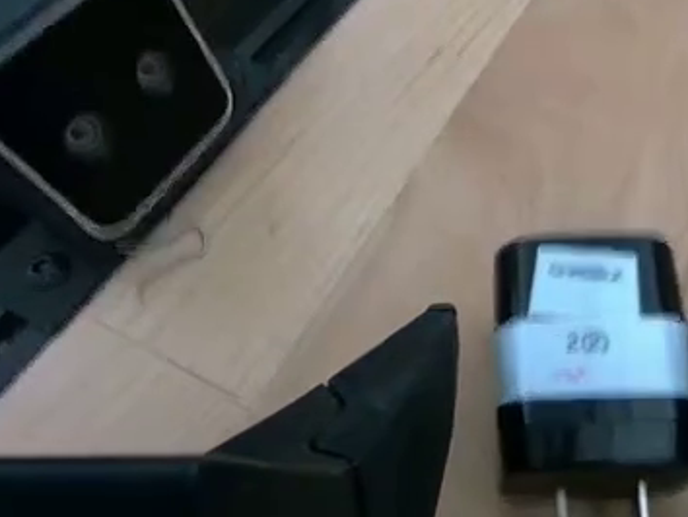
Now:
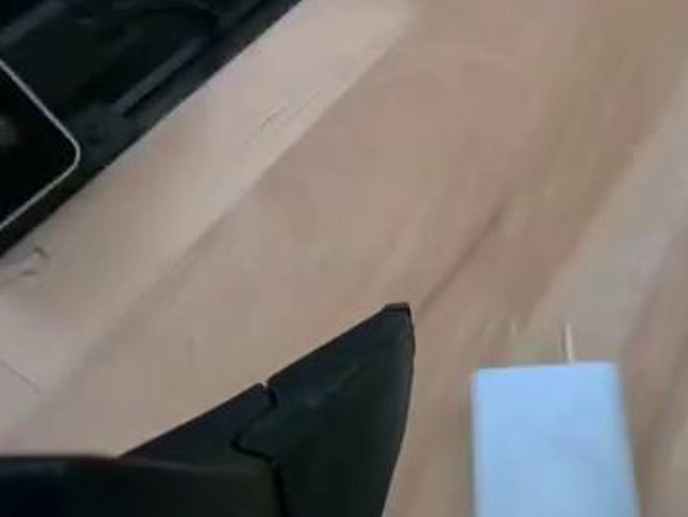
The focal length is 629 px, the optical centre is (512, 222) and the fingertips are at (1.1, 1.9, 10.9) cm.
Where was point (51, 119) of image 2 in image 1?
[207, 57]
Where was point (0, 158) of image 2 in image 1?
[154, 109]
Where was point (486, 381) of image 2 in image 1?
out of view
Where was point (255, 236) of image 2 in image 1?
[461, 191]
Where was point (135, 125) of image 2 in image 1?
[272, 71]
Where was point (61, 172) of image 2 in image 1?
[211, 128]
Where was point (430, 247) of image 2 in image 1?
[678, 194]
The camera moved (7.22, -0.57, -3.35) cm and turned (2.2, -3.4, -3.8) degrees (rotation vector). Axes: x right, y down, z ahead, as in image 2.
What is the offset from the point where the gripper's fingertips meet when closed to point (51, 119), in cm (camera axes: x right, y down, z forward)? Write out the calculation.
In image 1: (207, 57)
Lens distortion: small
With the camera's turn undone = (207, 57) rotated by (-2.2, 3.4, 3.8) degrees = (265, 69)
Parallax in x = 265 - 51 = 214 px
Pixels from centre = 265 - 512 = -247 px
Depth = (focal length * move right - pixels from centre * move ahead) / parallax = (629 * 7.22 - (-247) * (-3.35)) / 214 = (4541.38 - 827.45) / 214 = 3713.93 / 214 = 17.4 cm
Right of the camera = (x - centre x) * depth / focal length = (51 - 512) * 17.4 / 629 = -12.8 cm
Down from the camera = (y - centre y) * depth / focal length = (119 - 222) * 17.4 / 629 = -2.8 cm
Offset = (right, down, depth) - fingertips = (-12.8, -2.8, 17.4) - (1.1, 1.9, 10.9) = (-13.9, -4.7, 6.5) cm
Would the fingertips close on that exact spot? no
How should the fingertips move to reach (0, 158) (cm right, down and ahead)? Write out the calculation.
In image 1: (154, 109)
Lens distortion: small
With the camera's turn undone = (154, 109) rotated by (-2.2, 3.4, 3.8) degrees = (211, 115)
Parallax in x = 211 - 0 = 211 px
Pixels from centre = 211 - 512 = -301 px
Depth = (focal length * move right - pixels from centre * move ahead) / parallax = (629 * 7.22 - (-301) * (-3.35)) / 211 = (4541.38 - 1008.35) / 211 = 3533.03 / 211 = 16.7 cm
Right of the camera ≈ -13.8 cm
Down from the camera ≈ -1.7 cm
Offset = (right, down, depth) - fingertips = (-13.8, -1.7, 16.7) - (1.1, 1.9, 10.9) = (-14.9, -3.6, 5.8) cm
Would the fingertips close on that exact spot? no
